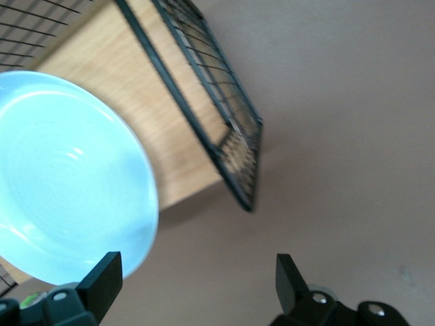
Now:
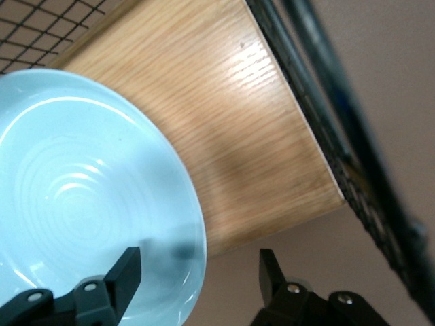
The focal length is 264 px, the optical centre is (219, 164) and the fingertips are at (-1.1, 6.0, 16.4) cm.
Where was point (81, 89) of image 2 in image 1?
[54, 85]
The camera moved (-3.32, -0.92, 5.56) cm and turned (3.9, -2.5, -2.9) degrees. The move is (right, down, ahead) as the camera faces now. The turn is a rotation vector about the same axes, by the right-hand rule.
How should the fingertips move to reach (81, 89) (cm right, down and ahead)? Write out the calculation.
Same point in image 1: (54, 85)
Lens distortion: small
With the camera's turn undone = (54, 85) rotated by (-3.9, 2.5, 2.9) degrees = (76, 98)
Parallax in y = 98 - 89 = 9 px, too small to triangulate
Depth ≈ 15.0 cm
Right of the camera = (x - centre x) · depth / focal length = (81 - 219) · 15.0 / 264 = -7.8 cm
Down from the camera = (y - centre y) · depth / focal length = (89 - 164) · 15.0 / 264 = -4.3 cm
From the fingertips = (right, down, depth) - fingertips = (-7.8, -4.3, 15.0) - (-1.1, 6.0, 16.4) = (-6.7, -10.3, -1.4) cm
Between the fingers? no
